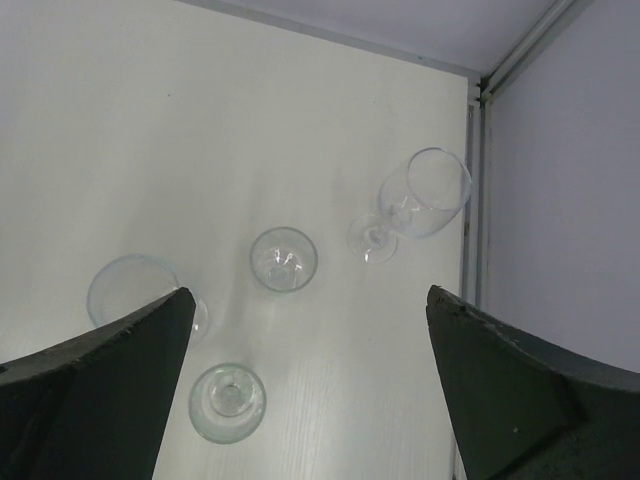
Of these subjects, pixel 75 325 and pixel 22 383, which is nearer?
pixel 22 383

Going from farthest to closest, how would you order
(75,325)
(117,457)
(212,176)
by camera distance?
(212,176), (75,325), (117,457)

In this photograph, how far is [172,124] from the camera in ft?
1.73

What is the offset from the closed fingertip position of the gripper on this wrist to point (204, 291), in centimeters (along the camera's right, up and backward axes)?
(-13.6, -3.8, -32.5)

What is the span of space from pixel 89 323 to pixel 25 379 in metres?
0.43

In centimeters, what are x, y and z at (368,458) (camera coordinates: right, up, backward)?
(5.7, -25.2, -45.5)

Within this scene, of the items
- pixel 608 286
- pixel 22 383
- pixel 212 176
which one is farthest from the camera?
pixel 212 176

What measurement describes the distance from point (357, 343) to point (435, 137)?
333 millimetres

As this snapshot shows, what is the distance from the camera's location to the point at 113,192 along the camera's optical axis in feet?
1.60

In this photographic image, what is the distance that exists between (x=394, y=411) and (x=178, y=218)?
0.36 meters

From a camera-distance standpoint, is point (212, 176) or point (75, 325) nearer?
point (75, 325)

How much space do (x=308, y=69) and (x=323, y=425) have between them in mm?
495

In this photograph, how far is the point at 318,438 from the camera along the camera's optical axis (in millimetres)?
452

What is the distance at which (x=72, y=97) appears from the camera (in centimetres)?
51.2

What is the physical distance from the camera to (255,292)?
485 millimetres

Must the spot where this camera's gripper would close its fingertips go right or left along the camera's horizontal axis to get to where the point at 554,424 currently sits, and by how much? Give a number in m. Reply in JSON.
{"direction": "right", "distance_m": 0.046}

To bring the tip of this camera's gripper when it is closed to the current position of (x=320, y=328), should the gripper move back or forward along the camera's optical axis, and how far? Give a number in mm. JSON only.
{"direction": "forward", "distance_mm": 338}

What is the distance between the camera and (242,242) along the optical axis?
49.9cm

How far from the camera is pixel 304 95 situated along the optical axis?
576 mm

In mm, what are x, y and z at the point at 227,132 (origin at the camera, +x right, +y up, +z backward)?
(-127, 152, -537)

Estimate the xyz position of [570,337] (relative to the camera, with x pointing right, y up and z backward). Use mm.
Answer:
(271, -102, -419)

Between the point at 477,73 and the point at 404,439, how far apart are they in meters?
0.59

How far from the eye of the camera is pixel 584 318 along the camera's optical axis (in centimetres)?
40.7

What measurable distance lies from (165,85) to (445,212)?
42.5 centimetres

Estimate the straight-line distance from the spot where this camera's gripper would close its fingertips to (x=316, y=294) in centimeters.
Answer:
35.2

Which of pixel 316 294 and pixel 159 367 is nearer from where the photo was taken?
pixel 159 367

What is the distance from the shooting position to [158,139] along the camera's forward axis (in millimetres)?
517
